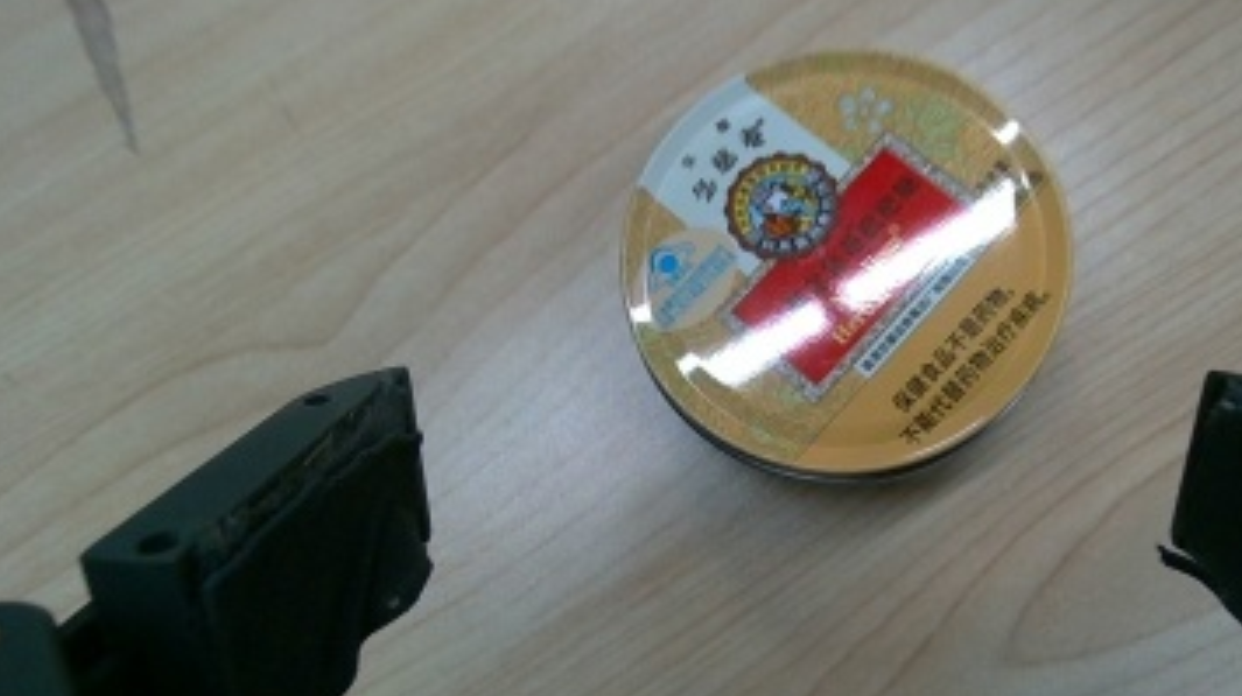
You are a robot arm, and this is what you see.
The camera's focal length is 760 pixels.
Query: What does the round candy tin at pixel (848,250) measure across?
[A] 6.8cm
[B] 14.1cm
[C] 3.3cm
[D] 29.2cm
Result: [A] 6.8cm
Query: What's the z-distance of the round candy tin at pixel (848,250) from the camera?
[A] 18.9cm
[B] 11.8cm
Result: [B] 11.8cm
